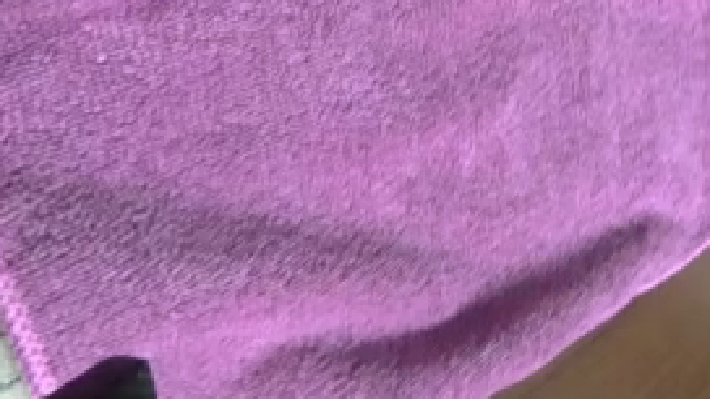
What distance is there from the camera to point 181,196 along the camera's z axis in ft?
0.60

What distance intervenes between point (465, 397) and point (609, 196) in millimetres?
78

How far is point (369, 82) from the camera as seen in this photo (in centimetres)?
20.2

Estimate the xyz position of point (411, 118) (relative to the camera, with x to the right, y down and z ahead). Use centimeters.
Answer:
(1.5, -2.1, 21.2)

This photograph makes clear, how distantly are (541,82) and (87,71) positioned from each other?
0.13 metres

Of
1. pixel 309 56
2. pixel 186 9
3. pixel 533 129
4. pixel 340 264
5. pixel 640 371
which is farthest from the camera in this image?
pixel 640 371

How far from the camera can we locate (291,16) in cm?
18.4

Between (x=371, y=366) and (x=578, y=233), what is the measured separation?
0.268 feet

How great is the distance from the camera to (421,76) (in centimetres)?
21.1

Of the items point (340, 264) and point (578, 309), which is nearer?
point (340, 264)

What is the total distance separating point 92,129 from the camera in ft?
0.55

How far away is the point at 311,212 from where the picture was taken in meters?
0.20

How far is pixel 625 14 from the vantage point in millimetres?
250

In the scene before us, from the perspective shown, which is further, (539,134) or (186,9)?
(539,134)

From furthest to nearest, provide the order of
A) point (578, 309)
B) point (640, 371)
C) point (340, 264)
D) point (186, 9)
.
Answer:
point (640, 371) → point (578, 309) → point (340, 264) → point (186, 9)

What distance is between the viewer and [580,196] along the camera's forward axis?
0.26m

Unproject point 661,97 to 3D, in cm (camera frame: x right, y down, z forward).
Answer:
(10.3, -3.4, 27.3)

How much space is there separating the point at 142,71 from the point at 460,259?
108 millimetres

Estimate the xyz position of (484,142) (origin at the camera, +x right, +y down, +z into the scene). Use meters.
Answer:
(0.036, -0.016, 0.230)

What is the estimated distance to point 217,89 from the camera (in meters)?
0.18

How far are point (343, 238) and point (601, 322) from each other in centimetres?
12.1

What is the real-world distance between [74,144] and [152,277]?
0.03 metres

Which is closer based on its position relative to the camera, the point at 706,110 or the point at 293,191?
the point at 293,191
